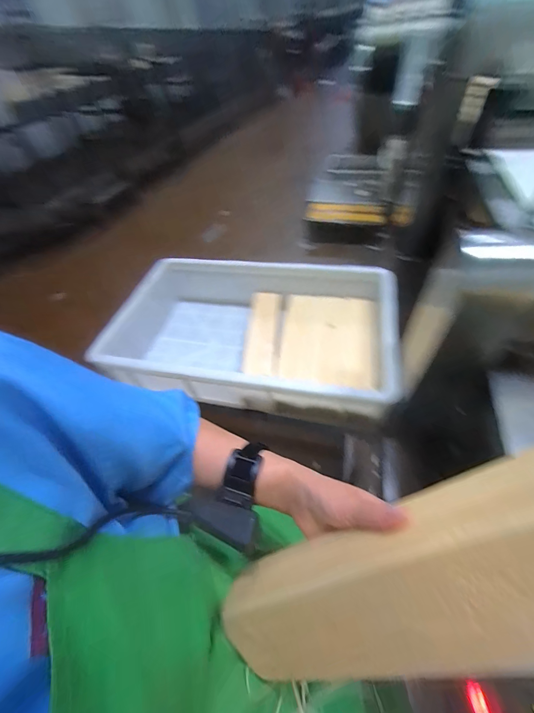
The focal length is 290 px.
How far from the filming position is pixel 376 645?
0.648 feet

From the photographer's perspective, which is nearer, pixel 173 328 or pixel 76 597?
pixel 76 597

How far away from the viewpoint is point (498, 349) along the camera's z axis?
361 millimetres

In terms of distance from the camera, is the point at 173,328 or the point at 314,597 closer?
the point at 314,597

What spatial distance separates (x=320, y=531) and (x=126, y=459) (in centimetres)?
18.3

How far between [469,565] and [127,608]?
0.672 ft

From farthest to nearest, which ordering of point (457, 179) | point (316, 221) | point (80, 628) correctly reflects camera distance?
point (316, 221) > point (457, 179) > point (80, 628)

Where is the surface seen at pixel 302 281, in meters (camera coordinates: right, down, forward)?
(0.101, -0.214, 0.818)

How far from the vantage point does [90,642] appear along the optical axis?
14.7 cm

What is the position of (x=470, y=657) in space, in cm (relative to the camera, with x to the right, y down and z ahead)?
(12.0, 17.8, 17.0)

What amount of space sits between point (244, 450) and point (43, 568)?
0.190 metres

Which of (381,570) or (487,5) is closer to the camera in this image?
(381,570)

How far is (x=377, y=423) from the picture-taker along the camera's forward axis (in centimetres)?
57.6

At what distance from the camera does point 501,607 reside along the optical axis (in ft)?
0.512

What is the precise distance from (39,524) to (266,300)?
30.15 inches

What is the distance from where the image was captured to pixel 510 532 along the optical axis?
14.7cm

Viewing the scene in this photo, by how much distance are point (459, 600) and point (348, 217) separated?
2354mm

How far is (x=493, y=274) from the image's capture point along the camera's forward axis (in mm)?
314

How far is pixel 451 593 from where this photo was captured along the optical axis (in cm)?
16.7

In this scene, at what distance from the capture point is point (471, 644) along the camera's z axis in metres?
0.168

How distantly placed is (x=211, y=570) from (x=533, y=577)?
11.30 inches

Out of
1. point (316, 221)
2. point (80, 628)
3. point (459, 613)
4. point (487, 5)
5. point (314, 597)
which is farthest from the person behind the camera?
point (316, 221)

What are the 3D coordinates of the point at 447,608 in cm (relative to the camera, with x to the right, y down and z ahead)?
(10.7, 14.9, 17.0)
